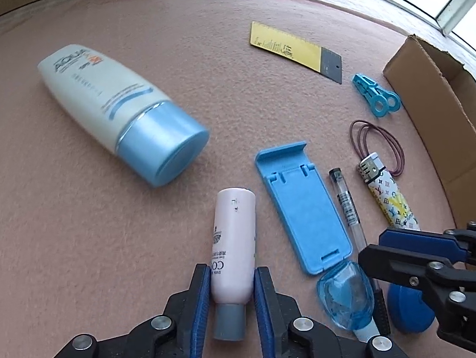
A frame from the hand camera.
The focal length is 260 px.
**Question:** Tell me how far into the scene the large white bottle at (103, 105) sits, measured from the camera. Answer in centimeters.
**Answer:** 11.6 cm from the camera.

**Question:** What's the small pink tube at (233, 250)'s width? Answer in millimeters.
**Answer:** Maybe 20 mm.

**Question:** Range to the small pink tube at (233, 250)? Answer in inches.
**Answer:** Estimated at 4.6 in.

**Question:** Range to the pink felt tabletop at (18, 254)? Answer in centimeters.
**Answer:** It's 10.4 cm away.

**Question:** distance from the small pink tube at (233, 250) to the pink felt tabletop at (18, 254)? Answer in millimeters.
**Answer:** I get 117 mm.

